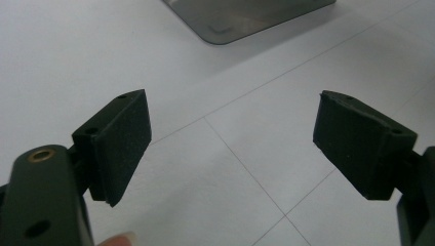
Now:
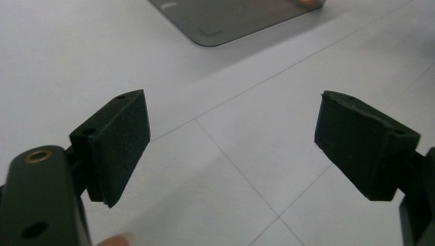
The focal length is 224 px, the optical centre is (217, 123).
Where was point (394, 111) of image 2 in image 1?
[407, 110]
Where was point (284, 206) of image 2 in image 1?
[291, 205]
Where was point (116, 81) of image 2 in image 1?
[127, 79]
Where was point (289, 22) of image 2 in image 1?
[300, 18]
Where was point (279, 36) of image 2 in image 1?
[289, 33]
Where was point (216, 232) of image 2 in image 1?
[223, 228]
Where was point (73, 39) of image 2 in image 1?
[86, 38]
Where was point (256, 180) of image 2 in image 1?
[264, 179]
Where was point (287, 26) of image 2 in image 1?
[298, 22]
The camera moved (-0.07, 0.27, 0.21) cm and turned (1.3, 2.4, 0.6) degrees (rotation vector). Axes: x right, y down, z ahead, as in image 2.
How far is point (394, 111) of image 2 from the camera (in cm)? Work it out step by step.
Match in image 1: (407, 110)
Lens distortion: small
With the camera's turn undone = (407, 110) rotated by (-1.3, -2.4, -0.6) degrees = (391, 114)
Disparity in x = 391 - 394 = -3 px, too small to triangulate
Depth by eye: about 21.5 cm
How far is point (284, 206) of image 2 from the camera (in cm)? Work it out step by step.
Match in image 1: (291, 205)
Lens distortion: small
With the camera's turn undone = (291, 205) rotated by (-1.3, -2.4, -0.6) degrees = (282, 209)
Disparity in y = 209 - 206 = 3 px, too small to triangulate
Depth by eye: about 14.7 cm
